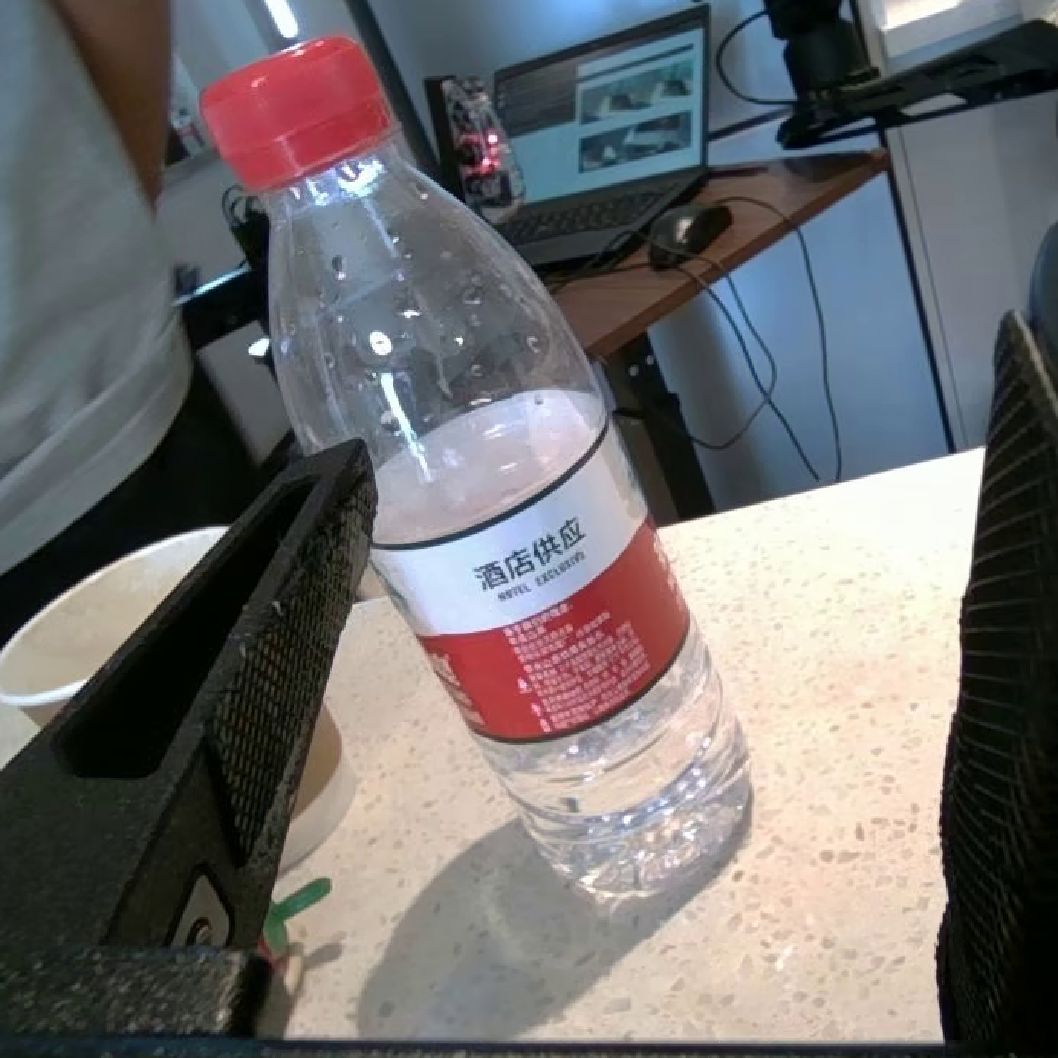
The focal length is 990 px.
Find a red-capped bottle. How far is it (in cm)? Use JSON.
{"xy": [483, 482], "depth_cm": 20.1}
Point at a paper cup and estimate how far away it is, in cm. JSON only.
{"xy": [89, 636], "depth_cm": 30.4}
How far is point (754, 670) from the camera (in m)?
0.325
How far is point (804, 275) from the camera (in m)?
1.547
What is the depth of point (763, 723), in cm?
30.2
